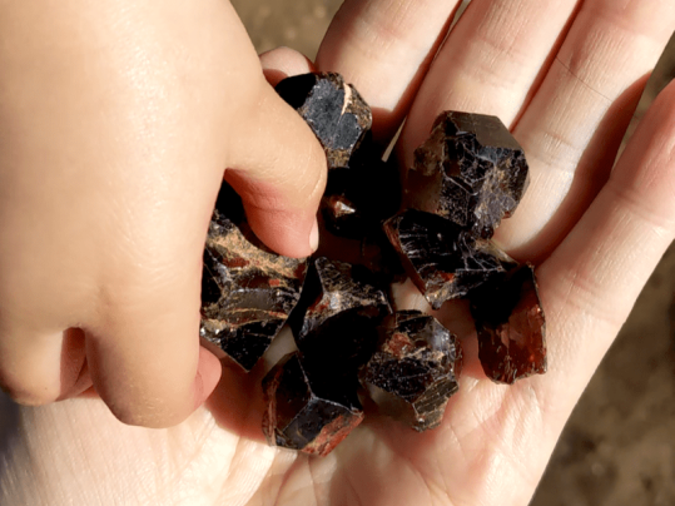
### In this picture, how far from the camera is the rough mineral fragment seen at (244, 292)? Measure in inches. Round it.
10

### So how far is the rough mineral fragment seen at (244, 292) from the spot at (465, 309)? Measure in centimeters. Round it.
5

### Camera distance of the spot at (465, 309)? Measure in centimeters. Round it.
27

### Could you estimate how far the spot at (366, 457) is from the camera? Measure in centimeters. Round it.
25

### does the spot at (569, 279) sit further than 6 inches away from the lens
yes

